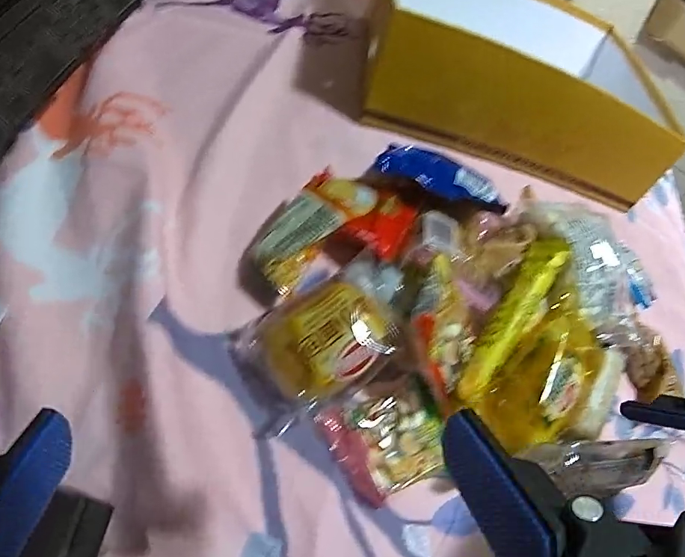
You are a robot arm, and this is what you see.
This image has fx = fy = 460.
From where the picture was taken, the surface at x=370, y=261 is about 300 mm away.
The vector from the surface at x=309, y=36 to the surface at x=251, y=144 has a length of 199 mm.
In the real scene, the surface at x=370, y=261 and the surface at x=151, y=374 are separated by 154 mm, point to point.
